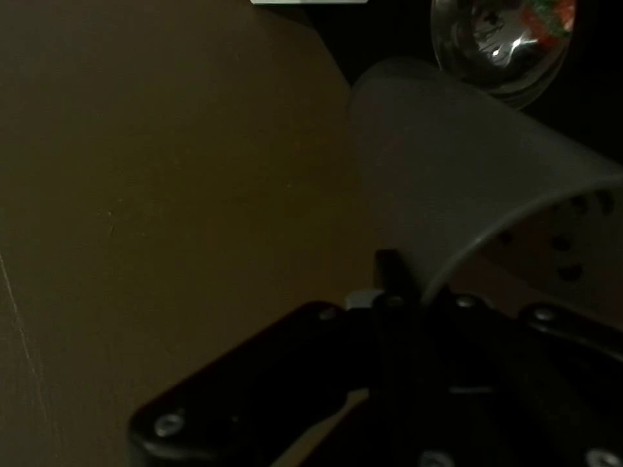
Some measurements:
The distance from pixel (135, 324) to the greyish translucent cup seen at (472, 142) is 37.3 cm.
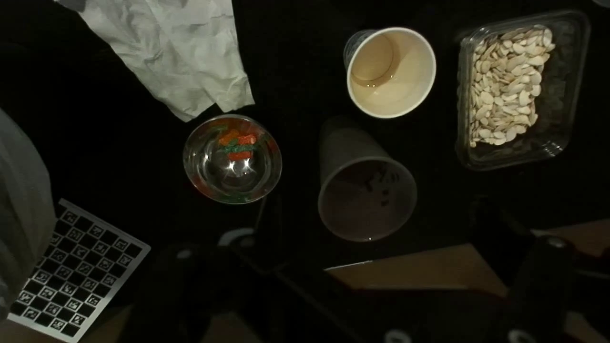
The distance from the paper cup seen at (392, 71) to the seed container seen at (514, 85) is 15.8 cm.
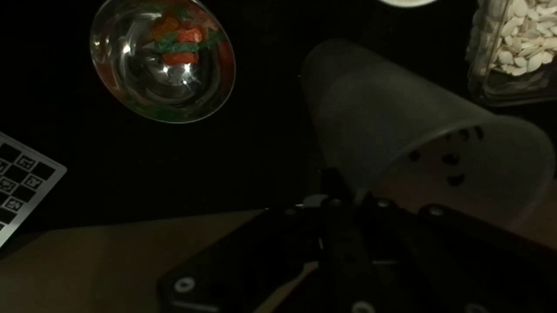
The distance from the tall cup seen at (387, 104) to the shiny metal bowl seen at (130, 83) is 24.1 cm.
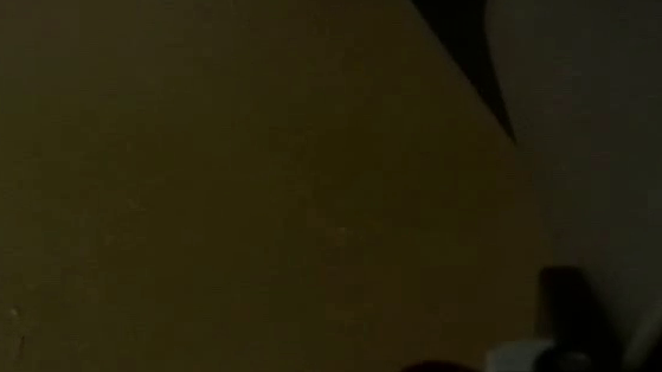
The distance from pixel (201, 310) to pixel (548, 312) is 37.3 cm.
